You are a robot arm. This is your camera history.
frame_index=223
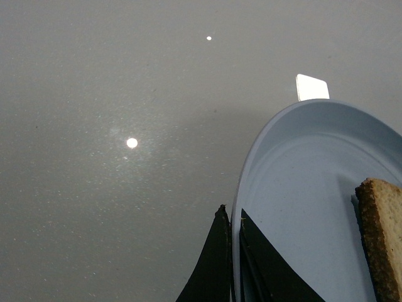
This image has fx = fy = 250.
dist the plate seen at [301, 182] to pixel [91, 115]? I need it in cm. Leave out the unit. 14.2
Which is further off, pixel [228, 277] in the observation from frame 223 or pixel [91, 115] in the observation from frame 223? pixel [91, 115] in the observation from frame 223
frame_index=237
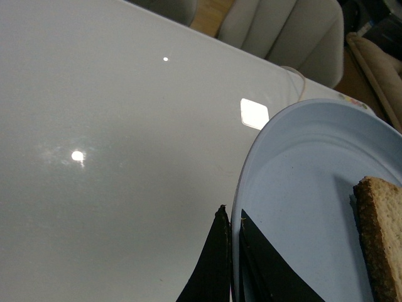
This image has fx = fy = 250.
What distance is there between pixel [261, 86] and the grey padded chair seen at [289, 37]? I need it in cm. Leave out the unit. 32.2
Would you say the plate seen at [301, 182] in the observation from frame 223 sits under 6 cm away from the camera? No
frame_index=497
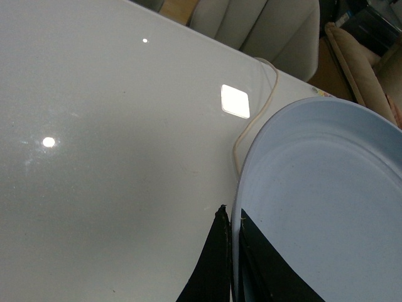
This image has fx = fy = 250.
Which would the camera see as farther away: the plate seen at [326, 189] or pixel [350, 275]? plate seen at [326, 189]
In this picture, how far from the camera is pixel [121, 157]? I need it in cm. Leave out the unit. 38.4
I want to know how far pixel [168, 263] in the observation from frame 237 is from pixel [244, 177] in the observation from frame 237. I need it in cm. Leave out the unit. 27.9
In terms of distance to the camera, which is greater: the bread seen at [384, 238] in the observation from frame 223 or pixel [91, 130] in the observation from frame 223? pixel [91, 130] in the observation from frame 223
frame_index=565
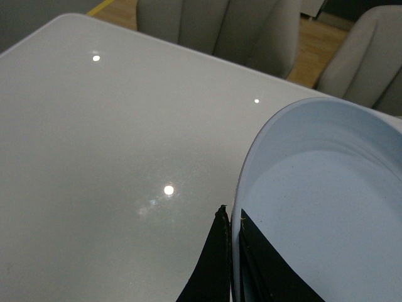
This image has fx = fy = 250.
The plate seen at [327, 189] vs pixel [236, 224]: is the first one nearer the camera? No
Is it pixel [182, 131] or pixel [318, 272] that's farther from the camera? pixel [182, 131]
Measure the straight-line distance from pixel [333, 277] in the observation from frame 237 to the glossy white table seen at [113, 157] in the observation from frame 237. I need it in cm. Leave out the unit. 32.2
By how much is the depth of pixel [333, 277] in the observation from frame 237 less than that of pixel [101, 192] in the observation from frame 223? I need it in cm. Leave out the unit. 2.7
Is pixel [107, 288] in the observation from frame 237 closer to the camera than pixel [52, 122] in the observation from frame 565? Yes
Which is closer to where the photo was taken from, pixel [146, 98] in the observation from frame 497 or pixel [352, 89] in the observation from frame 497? pixel [146, 98] in the observation from frame 497
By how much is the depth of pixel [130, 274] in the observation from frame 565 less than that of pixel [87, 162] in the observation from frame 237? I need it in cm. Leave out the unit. 4.7
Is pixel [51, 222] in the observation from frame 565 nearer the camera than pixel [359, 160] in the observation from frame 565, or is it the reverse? pixel [359, 160] in the observation from frame 565
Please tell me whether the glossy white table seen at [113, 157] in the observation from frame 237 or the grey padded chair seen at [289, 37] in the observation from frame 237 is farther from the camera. grey padded chair
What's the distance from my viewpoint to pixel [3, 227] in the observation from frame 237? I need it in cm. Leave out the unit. 27.8
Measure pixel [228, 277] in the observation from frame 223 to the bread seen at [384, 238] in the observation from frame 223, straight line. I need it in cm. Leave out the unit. 11.3
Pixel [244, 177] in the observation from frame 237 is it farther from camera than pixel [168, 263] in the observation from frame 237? No
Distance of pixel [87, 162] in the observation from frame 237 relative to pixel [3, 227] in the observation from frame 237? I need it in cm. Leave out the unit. 11.9
